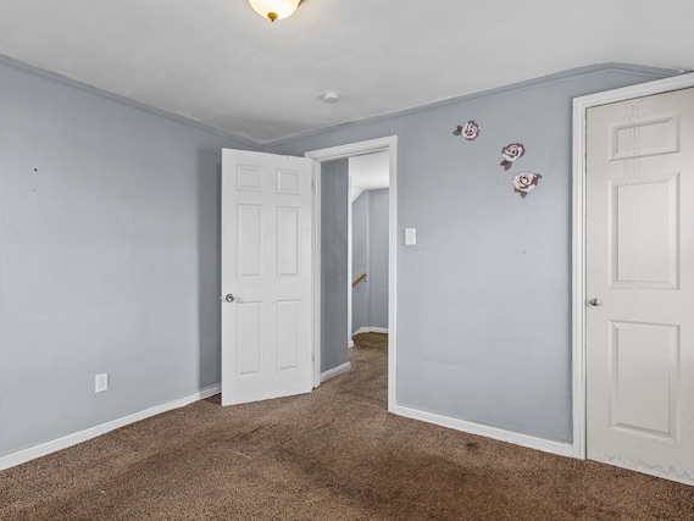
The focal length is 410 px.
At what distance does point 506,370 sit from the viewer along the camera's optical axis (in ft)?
8.81

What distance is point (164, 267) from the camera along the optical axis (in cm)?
314

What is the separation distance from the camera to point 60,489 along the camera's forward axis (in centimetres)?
208

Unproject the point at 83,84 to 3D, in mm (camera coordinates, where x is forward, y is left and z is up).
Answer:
(2605, 1677, 1117)

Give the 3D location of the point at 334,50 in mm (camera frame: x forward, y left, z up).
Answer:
(2239, 67, 1136)

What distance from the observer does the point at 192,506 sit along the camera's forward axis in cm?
195

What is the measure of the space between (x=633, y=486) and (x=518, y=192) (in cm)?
171

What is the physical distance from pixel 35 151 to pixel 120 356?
1400mm

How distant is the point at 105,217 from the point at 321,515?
2266 mm

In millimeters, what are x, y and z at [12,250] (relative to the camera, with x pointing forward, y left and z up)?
(2309, 1890, 55)

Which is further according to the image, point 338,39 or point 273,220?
point 273,220

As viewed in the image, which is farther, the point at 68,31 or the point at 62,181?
the point at 62,181

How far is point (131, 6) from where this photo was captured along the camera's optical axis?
1826mm

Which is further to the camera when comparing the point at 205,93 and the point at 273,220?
the point at 273,220

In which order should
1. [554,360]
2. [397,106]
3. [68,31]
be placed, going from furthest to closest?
[397,106]
[554,360]
[68,31]

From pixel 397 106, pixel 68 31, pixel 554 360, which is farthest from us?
pixel 397 106

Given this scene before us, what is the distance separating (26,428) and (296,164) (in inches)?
102

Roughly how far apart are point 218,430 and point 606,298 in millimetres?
2569

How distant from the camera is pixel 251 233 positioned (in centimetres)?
340

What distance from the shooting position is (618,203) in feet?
7.65

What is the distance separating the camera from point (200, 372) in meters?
3.43

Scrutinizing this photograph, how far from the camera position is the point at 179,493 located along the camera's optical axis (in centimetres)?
206

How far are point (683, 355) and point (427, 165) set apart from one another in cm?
185
